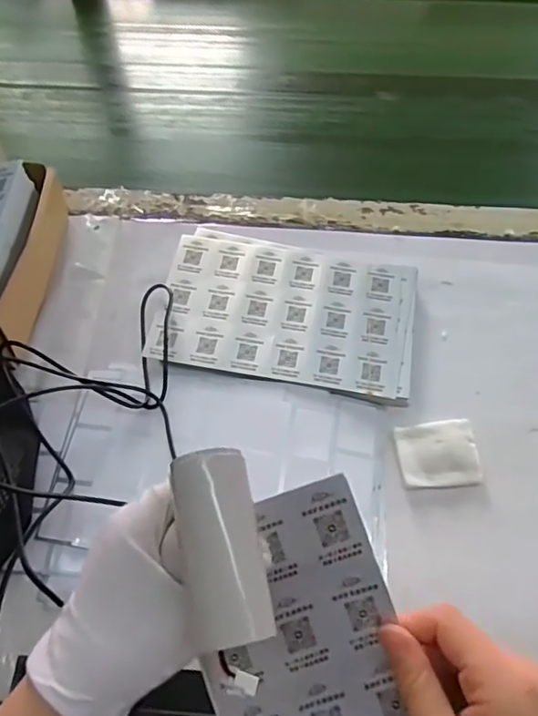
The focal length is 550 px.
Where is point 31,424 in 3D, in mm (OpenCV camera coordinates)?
(-180, 50, 420)

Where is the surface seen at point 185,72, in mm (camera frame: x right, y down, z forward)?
(-100, -344, 666)

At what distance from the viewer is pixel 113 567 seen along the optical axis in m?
0.24

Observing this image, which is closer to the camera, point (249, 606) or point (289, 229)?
point (249, 606)

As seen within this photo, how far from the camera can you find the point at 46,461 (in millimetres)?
421

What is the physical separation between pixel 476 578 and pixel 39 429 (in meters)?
0.34

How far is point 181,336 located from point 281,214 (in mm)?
174

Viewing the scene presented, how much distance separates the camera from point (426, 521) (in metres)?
0.41

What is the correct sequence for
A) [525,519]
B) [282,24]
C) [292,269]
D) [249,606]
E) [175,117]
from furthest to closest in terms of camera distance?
[282,24] > [175,117] > [292,269] > [525,519] > [249,606]

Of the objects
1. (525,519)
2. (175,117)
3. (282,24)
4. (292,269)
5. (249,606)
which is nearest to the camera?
(249,606)

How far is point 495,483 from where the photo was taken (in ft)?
1.38

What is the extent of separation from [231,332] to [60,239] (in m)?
0.20

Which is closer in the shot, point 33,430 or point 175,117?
point 33,430

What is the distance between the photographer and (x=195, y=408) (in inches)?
16.95

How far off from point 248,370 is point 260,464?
7.8 centimetres

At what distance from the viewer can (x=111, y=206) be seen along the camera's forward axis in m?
0.55

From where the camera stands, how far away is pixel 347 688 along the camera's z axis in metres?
0.27

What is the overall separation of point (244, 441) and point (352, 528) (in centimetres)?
15.8

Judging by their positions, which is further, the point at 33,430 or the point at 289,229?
the point at 289,229

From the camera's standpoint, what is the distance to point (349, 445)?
0.42m

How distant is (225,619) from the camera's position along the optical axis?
211mm

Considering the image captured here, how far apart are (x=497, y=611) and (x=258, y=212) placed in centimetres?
39.9

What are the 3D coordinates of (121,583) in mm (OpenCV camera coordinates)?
(-65, 100, 244)
